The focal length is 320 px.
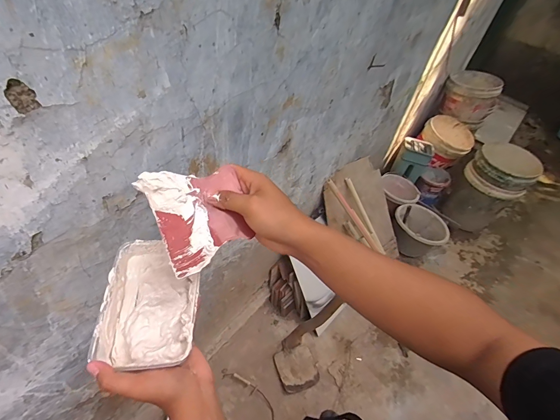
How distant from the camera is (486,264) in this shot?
2.15 m

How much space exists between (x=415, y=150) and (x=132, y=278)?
2.13 meters

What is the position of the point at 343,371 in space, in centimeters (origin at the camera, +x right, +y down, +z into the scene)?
(28.6, 73.6, 150.1)

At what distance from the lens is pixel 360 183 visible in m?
1.65

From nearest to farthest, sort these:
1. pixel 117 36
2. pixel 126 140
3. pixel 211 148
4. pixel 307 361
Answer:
pixel 117 36 < pixel 126 140 < pixel 211 148 < pixel 307 361

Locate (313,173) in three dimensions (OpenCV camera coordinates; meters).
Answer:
(0.122, -0.137, 1.226)

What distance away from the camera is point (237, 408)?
4.268 feet

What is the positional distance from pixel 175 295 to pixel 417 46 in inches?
59.51

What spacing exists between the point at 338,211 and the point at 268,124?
0.86m

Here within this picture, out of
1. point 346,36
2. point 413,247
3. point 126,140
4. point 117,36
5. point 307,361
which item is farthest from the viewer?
point 413,247

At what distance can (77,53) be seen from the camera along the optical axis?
0.34m

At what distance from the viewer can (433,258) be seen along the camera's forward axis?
2.02 metres

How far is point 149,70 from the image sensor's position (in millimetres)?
431

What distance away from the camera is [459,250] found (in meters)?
2.20

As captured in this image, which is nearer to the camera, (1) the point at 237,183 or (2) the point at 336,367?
(1) the point at 237,183

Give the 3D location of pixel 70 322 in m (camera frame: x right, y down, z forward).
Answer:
(-0.397, 0.213, 0.575)

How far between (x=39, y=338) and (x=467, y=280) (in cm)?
215.4

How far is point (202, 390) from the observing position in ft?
1.18

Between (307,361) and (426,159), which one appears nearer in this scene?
(307,361)

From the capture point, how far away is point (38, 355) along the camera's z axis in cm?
54.5

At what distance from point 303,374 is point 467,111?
2113mm

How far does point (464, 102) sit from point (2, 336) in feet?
9.03

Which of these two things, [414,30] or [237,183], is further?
[414,30]
